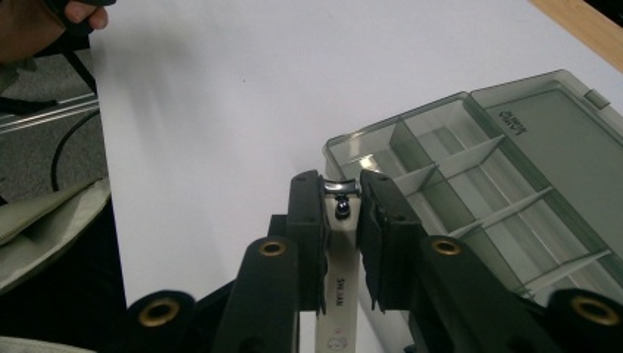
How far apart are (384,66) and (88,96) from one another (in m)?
1.199

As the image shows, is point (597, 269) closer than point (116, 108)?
Yes

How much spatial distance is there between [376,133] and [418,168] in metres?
0.042

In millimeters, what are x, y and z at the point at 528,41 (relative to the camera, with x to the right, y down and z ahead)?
(241, -149, 352)

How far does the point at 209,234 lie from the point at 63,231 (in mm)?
188

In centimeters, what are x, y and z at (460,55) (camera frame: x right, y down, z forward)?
(16.1, -13.0, 34.1)

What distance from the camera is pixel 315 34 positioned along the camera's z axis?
13.99 inches

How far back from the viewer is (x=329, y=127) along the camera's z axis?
11.53 inches

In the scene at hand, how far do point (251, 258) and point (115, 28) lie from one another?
401mm

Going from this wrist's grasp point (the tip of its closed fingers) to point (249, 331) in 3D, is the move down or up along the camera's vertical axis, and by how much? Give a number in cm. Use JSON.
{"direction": "down", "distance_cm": 1.7}

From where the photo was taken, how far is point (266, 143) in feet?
0.931

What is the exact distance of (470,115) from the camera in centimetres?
26.6

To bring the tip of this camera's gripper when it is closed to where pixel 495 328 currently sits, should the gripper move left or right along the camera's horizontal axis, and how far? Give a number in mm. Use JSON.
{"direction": "right", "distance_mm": 19}

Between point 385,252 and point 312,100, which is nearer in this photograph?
point 385,252

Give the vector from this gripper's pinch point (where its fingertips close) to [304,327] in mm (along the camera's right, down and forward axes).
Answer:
(-13, 94, 100)

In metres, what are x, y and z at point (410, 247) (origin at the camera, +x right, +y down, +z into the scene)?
(0.023, 0.017, 0.074)

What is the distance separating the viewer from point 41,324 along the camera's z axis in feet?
0.841

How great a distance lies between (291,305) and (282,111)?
263 mm

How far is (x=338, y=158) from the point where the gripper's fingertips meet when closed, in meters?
0.145

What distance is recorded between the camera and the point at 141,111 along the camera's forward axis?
0.300 meters

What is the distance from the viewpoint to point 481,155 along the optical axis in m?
0.252

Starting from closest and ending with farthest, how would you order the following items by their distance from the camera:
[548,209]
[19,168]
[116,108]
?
[548,209] < [116,108] < [19,168]

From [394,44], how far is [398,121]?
0.143 metres

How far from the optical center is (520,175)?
25.0 centimetres

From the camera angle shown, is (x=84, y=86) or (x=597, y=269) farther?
(x=84, y=86)

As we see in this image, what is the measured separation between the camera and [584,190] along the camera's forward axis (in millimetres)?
257

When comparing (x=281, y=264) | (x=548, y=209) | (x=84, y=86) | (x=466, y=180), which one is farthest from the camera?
(x=84, y=86)
